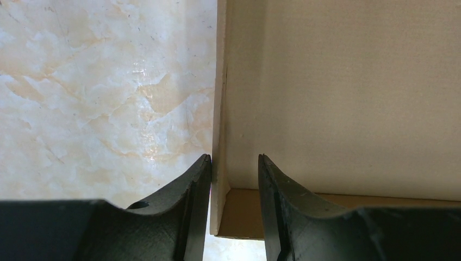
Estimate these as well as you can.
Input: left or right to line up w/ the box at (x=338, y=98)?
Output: Right.
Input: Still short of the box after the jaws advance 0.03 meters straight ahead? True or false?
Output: True.
